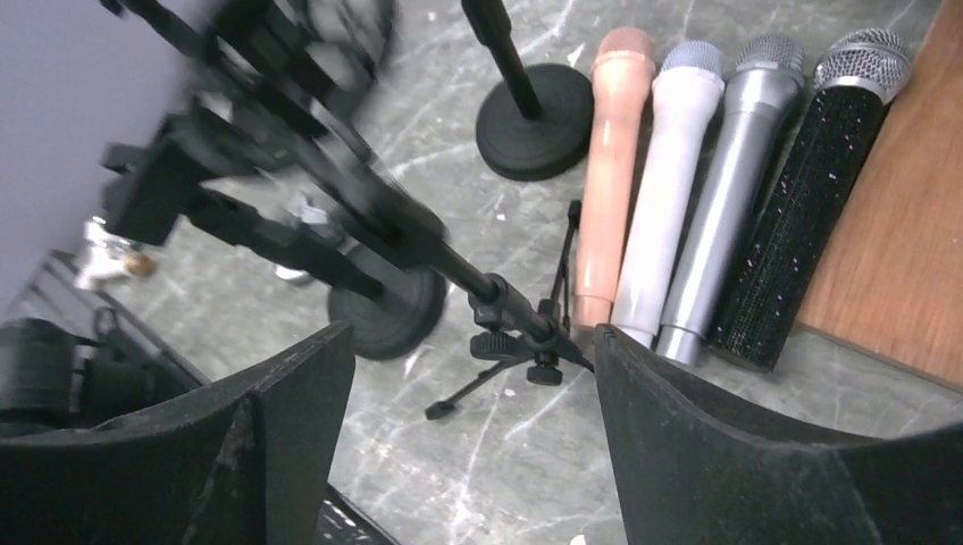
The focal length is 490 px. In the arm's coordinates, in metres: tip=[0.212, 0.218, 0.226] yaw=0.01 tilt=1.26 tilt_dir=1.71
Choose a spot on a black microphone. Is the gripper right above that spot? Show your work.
Black microphone: pixel (861, 76)
Where the gripper would land: (602, 404)
Error right in the picture ≈ 0.182 m
Error up in the picture ≈ 0.184 m
Picture right, in the arm's axes = (cos(yaw), sin(yaw)) = (cos(0.01), sin(0.01)) = (1.000, 0.010)
Picture up, in the arm's axes = (-sin(yaw), cos(yaw)) = (-0.010, 1.000)
Move = error right × picture right + error up × picture up = 0.182 × (1.000, 0.010) + 0.184 × (-0.010, 1.000) = (0.180, 0.186) m
Goal = tip + move = (0.212, 0.218) + (0.180, 0.186) = (0.392, 0.404) m
Distance to move = √(0.180² + 0.186²) = 0.259 m
Lined up (within 0.02 m)? 0.259 ≥ 0.02, so no
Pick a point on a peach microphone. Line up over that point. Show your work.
Peach microphone: pixel (624, 68)
Where the gripper would land: (602, 404)
Error right in the picture ≈ 0.042 m
Error up in the picture ≈ 0.238 m
Picture right, in the arm's axes = (cos(yaw), sin(yaw)) = (cos(0.01), sin(0.01)) = (1.000, 0.010)
Picture up, in the arm's axes = (-sin(yaw), cos(yaw)) = (-0.010, 1.000)
Move = error right × picture right + error up × picture up = 0.042 × (1.000, 0.010) + 0.238 × (-0.010, 1.000) = (0.040, 0.238) m
Goal = tip + move = (0.212, 0.218) + (0.040, 0.238) = (0.252, 0.456) m
Distance to move = √(0.040² + 0.238²) = 0.241 m
Lined up to begin with (within 0.02 m)? 0.241 ≥ 0.02, so no
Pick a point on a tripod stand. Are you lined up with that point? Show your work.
Tripod stand: pixel (533, 124)
Where the gripper would land: (602, 404)
Error right in the picture ≈ -0.036 m
Error up in the picture ≈ 0.224 m
Picture right, in the arm's axes = (cos(yaw), sin(yaw)) = (cos(0.01), sin(0.01)) = (1.000, 0.010)
Picture up, in the arm's axes = (-sin(yaw), cos(yaw)) = (-0.010, 1.000)
Move = error right × picture right + error up × picture up = -0.036 × (1.000, 0.010) + 0.224 × (-0.010, 1.000) = (-0.038, 0.224) m
Goal = tip + move = (0.212, 0.218) + (-0.038, 0.224) = (0.174, 0.442) m
Distance to move = √((-0.038)² + 0.224²) = 0.227 m
Lined up (within 0.02 m)? 0.227 ≥ 0.02, so no
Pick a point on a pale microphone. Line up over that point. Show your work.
Pale microphone: pixel (687, 85)
Where the gripper would land: (602, 404)
Error right in the picture ≈ 0.084 m
Error up in the picture ≈ 0.208 m
Picture right, in the arm's axes = (cos(yaw), sin(yaw)) = (cos(0.01), sin(0.01)) = (1.000, 0.010)
Picture up, in the arm's axes = (-sin(yaw), cos(yaw)) = (-0.010, 1.000)
Move = error right × picture right + error up × picture up = 0.084 × (1.000, 0.010) + 0.208 × (-0.010, 1.000) = (0.082, 0.209) m
Goal = tip + move = (0.212, 0.218) + (0.082, 0.209) = (0.294, 0.427) m
Distance to move = √(0.082² + 0.209²) = 0.225 m
Lined up to begin with (within 0.02 m)? 0.225 ≥ 0.02, so no
